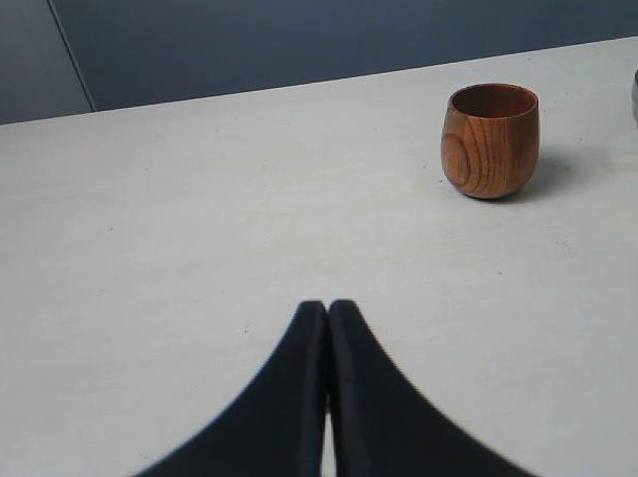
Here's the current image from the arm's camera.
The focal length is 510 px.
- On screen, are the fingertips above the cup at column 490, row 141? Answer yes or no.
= No
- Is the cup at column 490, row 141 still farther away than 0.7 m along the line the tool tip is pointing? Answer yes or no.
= No
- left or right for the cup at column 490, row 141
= right
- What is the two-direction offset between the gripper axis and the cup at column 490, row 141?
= Right 0.134 m, down 0.027 m
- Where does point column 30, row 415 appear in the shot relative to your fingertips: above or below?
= Below
